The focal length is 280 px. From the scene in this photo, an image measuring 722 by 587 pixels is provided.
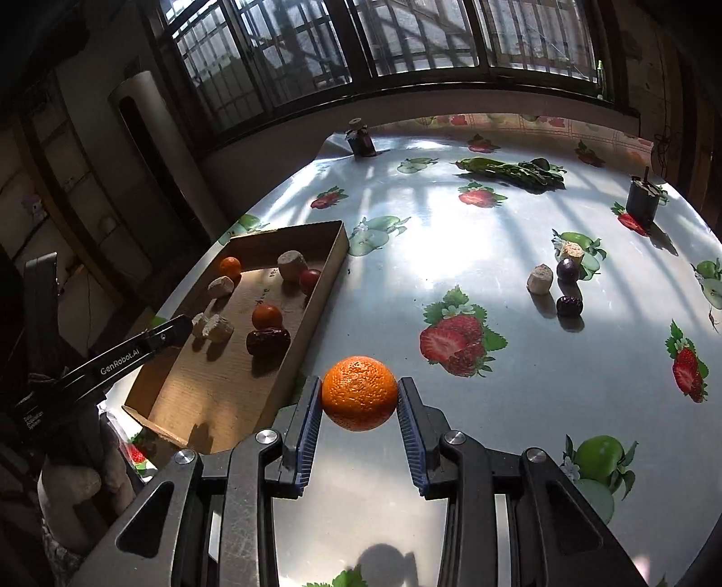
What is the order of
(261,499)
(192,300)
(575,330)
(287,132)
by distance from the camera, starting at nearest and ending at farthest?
(261,499), (575,330), (192,300), (287,132)

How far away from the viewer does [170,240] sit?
160.0cm

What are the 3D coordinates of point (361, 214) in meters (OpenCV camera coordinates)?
(0.008, -0.146, 0.396)

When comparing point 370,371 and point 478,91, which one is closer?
point 370,371

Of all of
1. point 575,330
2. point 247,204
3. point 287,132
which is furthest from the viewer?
point 247,204

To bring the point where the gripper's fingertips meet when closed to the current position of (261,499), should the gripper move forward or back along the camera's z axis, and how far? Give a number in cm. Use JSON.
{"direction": "back", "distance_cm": 7.7}

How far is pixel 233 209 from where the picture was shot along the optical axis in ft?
6.117

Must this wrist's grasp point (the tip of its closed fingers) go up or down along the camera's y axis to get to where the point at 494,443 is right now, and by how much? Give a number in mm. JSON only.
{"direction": "down", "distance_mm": 53}

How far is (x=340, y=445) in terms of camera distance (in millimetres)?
187

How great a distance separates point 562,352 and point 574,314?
0.132ft

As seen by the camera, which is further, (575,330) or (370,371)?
(575,330)

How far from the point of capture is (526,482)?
0.183ft

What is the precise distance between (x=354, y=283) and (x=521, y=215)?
23.9 centimetres

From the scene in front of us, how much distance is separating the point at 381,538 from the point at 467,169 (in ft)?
1.661

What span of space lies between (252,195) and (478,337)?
189.5 cm

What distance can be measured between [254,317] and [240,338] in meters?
0.040

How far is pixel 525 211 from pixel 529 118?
35.4 cm

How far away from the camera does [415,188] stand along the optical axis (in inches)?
16.22

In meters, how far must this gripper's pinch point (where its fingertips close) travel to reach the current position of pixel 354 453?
0.083

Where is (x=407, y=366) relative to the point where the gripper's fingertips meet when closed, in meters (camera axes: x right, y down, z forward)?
(0.040, 0.007, 0.087)

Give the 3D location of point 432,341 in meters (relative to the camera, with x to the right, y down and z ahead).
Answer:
(0.063, 0.025, 0.225)

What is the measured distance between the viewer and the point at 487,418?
17.0 centimetres

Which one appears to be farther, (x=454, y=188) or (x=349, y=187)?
(x=349, y=187)

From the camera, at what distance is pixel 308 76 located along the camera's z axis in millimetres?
1111

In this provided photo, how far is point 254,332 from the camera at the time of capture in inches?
9.90

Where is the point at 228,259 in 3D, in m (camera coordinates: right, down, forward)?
(-0.182, -0.074, 0.360)

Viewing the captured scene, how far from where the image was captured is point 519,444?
0.149m
